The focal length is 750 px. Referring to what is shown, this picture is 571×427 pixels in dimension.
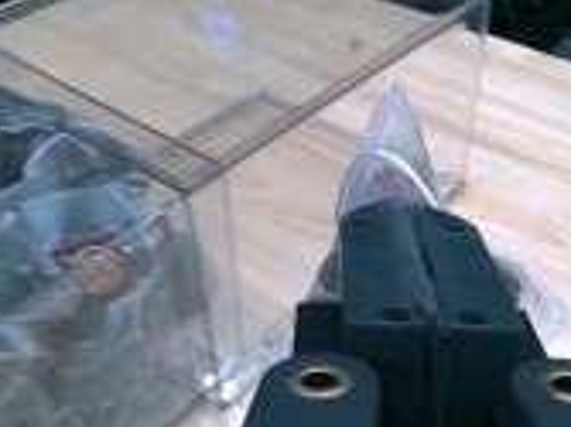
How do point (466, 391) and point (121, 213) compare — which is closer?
point (466, 391)

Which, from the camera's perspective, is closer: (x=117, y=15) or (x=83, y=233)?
(x=83, y=233)

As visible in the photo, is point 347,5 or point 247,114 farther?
point 247,114

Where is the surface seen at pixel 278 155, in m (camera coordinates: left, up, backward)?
(0.002, 0.019, -0.251)

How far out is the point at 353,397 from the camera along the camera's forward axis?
0.071 metres

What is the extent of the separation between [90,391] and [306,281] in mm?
98

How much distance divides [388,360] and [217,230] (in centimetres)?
16.2

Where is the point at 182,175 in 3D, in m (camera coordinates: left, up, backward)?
(0.030, 0.011, -0.229)

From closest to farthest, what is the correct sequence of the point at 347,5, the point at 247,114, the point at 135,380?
the point at 135,380 < the point at 347,5 < the point at 247,114

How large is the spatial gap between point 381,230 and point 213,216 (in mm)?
125

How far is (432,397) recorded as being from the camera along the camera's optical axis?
8.2 centimetres

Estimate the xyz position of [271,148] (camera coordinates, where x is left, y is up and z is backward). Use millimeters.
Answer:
(4, 21, -246)

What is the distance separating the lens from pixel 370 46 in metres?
0.390

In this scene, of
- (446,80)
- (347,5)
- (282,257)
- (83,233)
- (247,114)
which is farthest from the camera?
(247,114)

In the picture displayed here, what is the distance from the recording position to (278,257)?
0.279 metres

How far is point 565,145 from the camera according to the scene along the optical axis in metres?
0.425

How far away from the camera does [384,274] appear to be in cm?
9.4

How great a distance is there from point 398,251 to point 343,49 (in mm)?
314

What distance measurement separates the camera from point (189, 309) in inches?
10.25

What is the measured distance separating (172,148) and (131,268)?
0.133 ft

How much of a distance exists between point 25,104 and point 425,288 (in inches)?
8.25

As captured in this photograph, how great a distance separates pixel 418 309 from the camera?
86 millimetres

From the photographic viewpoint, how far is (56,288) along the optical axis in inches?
8.70
